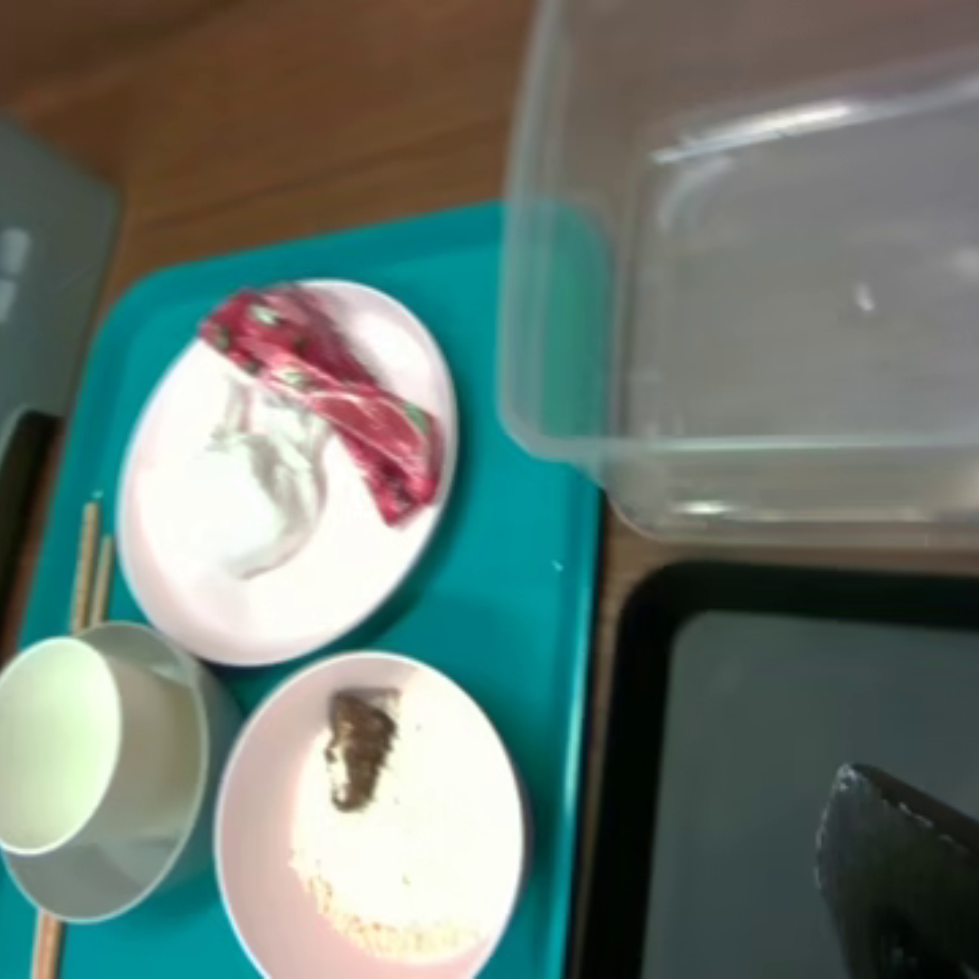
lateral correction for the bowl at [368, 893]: left
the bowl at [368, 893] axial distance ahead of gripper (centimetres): 16.6
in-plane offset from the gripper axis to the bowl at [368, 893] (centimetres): 1.1 to the left, 20.6 down
